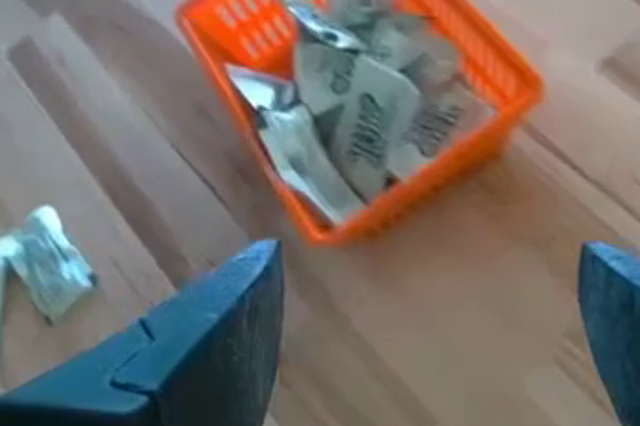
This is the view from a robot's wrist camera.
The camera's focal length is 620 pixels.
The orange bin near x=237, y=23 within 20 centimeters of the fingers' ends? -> nope
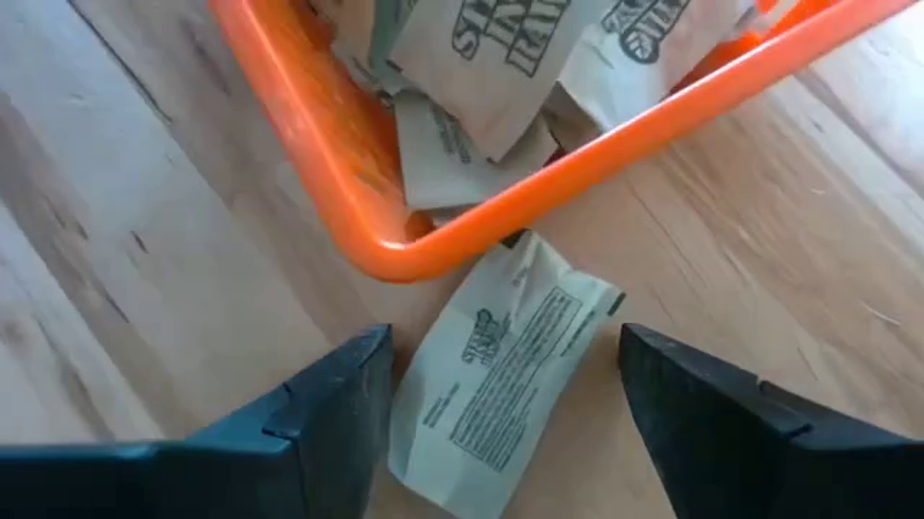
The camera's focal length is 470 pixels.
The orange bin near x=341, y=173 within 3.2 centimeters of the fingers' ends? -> nope
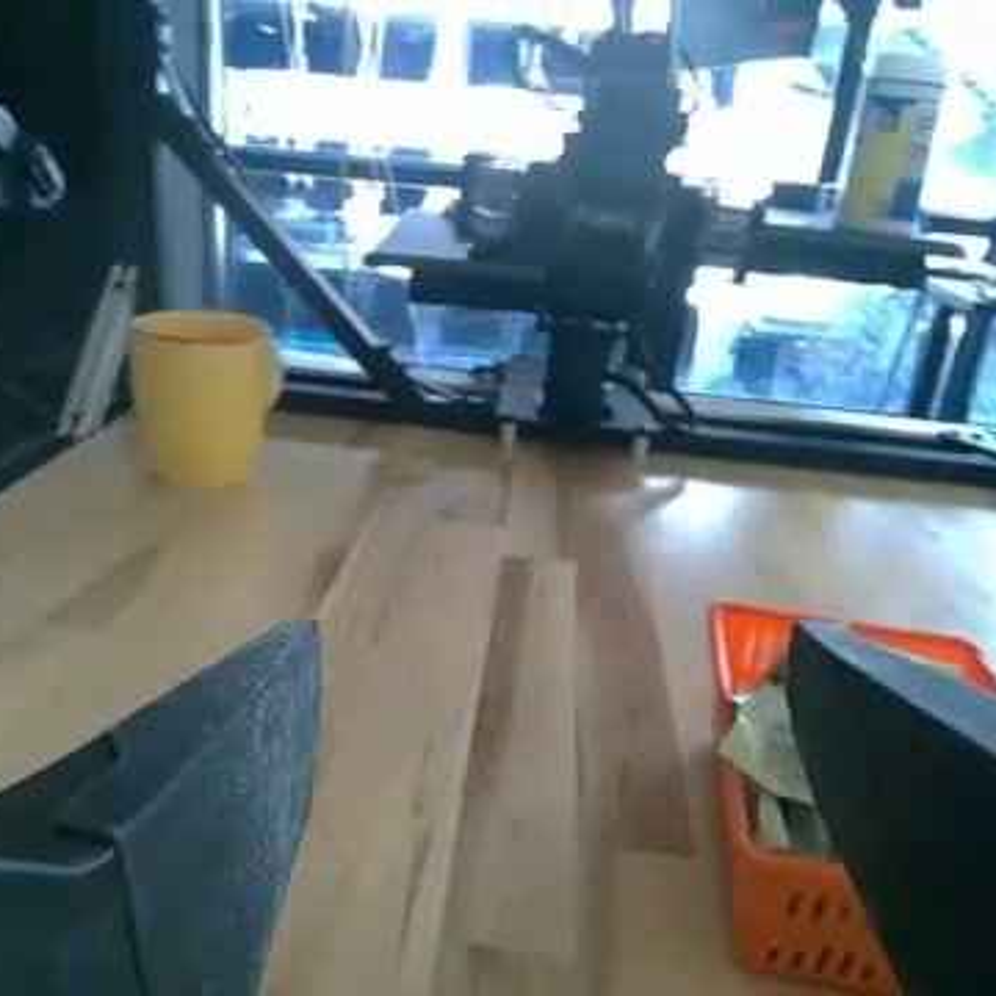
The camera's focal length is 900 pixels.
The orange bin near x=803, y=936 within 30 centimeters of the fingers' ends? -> yep
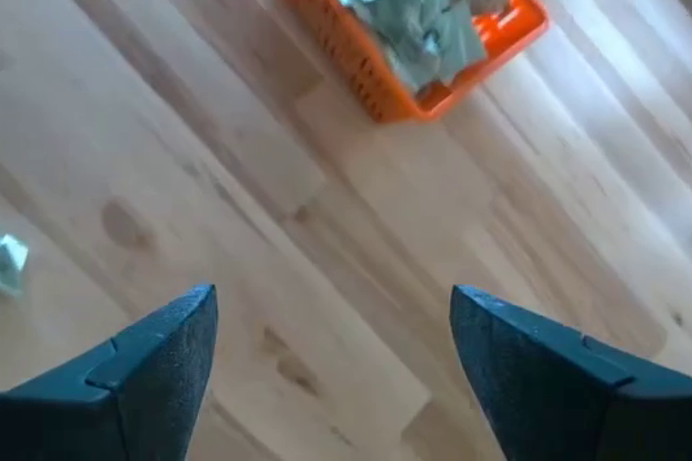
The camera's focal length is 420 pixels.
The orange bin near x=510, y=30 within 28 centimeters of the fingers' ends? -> yep
